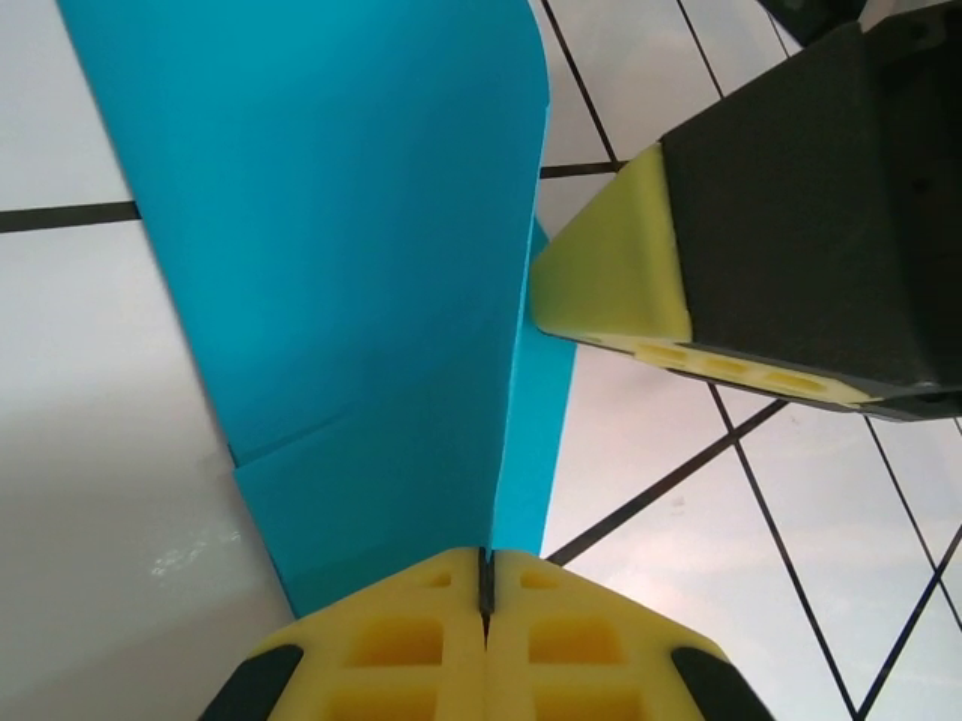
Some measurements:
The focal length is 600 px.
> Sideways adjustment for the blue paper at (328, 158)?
left 3.3cm
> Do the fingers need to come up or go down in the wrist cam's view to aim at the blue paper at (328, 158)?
up
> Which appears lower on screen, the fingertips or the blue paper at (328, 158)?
the fingertips
